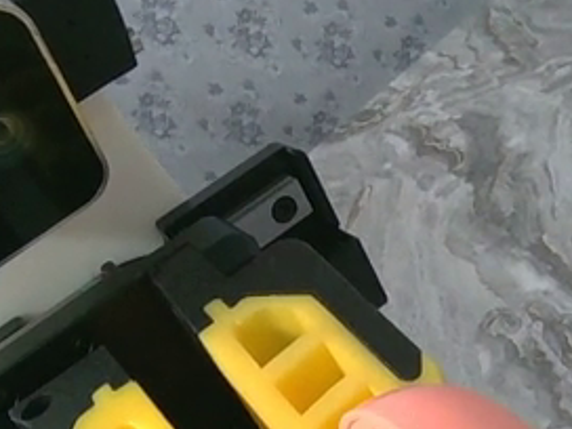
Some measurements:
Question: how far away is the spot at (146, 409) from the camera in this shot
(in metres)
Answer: ~0.128 m

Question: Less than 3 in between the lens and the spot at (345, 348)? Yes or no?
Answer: no

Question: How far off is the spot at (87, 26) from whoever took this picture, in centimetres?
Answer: ~14.0 cm

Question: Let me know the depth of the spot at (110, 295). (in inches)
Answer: ~5.9 in

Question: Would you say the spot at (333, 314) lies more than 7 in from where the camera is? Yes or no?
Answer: no

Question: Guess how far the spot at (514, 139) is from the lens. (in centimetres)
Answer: ~61.7 cm

